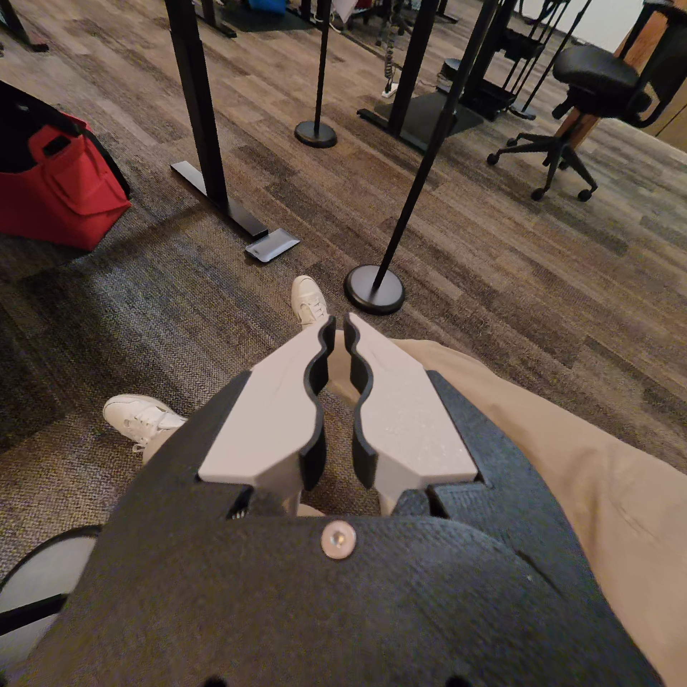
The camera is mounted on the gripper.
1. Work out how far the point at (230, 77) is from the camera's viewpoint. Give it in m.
1.85 m
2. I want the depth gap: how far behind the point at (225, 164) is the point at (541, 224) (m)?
0.24 m
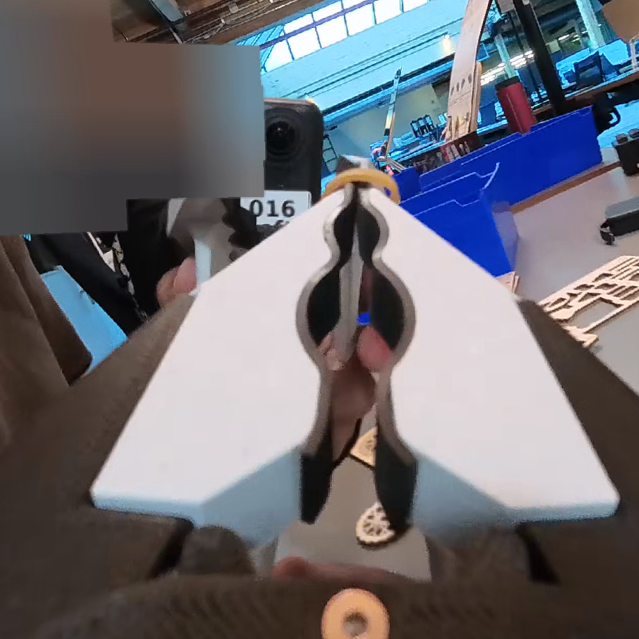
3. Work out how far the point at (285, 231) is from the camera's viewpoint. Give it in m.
0.11 m
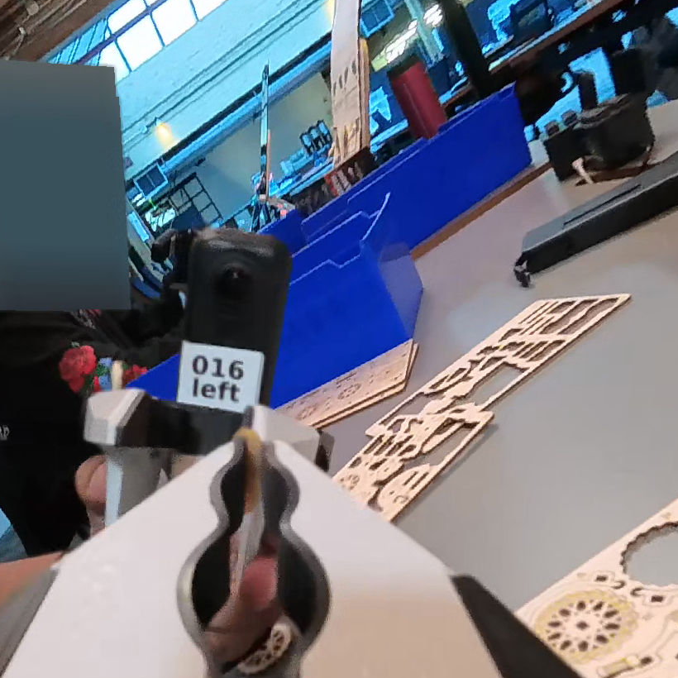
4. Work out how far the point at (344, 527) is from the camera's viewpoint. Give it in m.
0.10 m
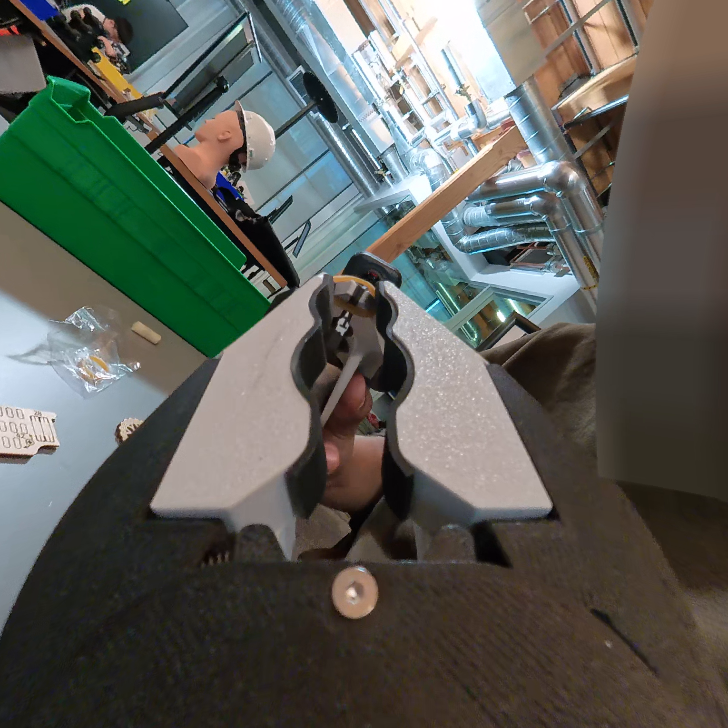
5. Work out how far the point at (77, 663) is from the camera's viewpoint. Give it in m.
0.05 m
